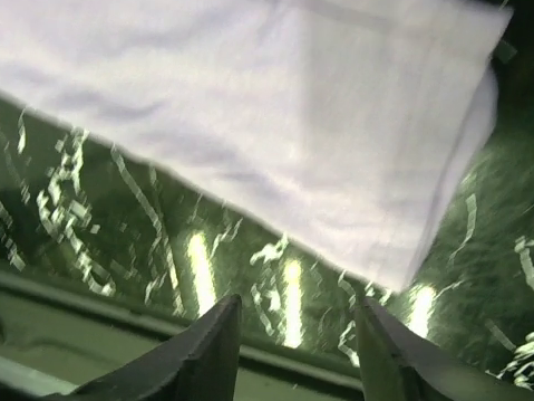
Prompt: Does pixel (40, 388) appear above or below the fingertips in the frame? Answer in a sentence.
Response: Pixel (40, 388) appears below the fingertips in the frame.

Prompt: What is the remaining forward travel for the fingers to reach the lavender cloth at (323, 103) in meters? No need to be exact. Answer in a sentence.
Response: Looking down the gripper's axis, the fingertips are behind the lavender cloth by 0.09 metres.

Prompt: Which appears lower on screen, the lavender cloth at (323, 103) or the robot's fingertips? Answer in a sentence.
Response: In the image, the robot's fingertips appear lower than the lavender cloth at (323, 103).

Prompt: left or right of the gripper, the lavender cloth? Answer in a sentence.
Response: The side of the gripper that the lavender cloth is on is the right.

